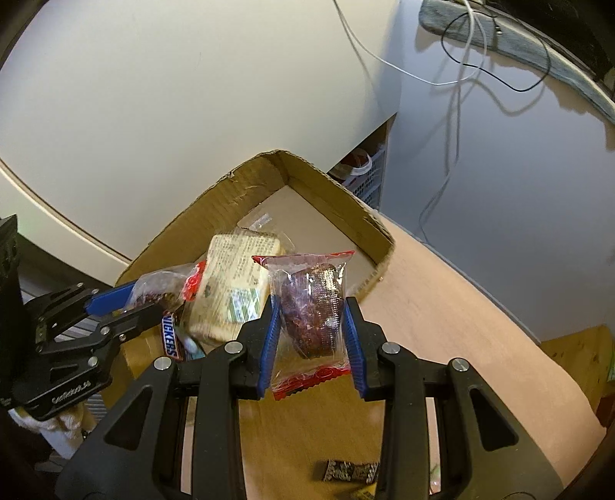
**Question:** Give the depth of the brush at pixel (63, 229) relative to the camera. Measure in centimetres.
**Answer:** can't see any brush

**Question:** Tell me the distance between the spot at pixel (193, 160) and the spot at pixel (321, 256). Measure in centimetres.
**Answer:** 21.1 cm

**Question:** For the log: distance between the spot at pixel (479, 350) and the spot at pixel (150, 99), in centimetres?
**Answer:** 39.4 cm

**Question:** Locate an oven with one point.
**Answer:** no oven in this image

